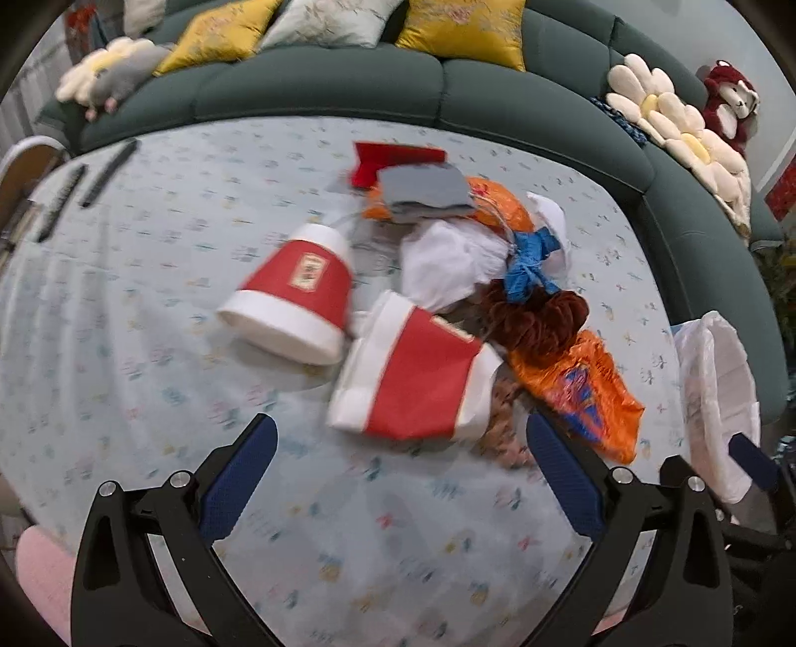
<question>Confirm or deny: the red-and-white paper bucket at (x=288, y=308) is wider than 0.05 metres.
A) Yes
B) No</question>
<answer>A</answer>
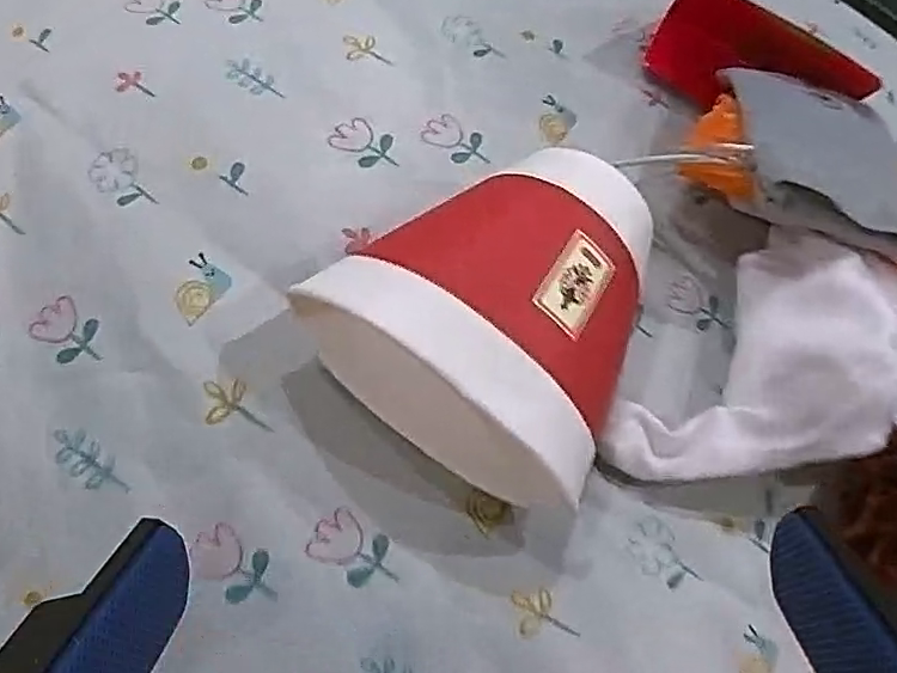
<question>Confirm or deny: the red-and-white paper cup is wider than 0.2 metres.
A) Yes
B) No</question>
<answer>B</answer>
